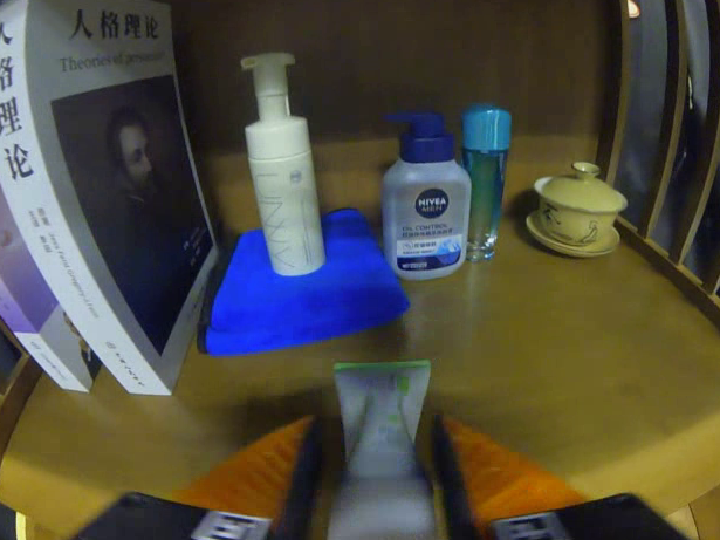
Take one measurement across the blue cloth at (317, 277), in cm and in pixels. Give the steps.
Real size: about 12.3 cm
Endpoints: (213, 302), (384, 262)
Size in the image = sqrt((384 - 213)^2 + (302 - 262)^2) = 176 px
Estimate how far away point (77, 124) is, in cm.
12.6
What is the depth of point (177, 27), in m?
0.223
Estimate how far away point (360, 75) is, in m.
0.280
